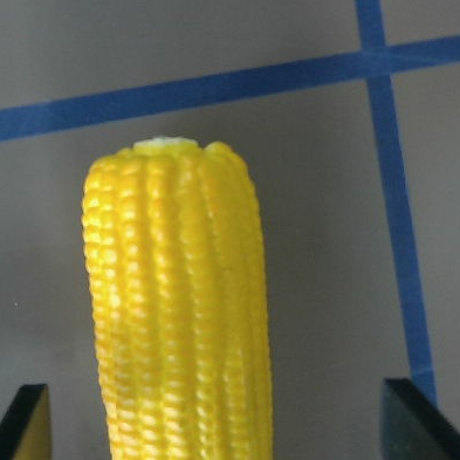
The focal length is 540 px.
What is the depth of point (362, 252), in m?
0.197
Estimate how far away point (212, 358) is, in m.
0.141
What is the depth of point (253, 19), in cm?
18.3
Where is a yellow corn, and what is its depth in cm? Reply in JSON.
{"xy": [173, 244], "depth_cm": 13.7}
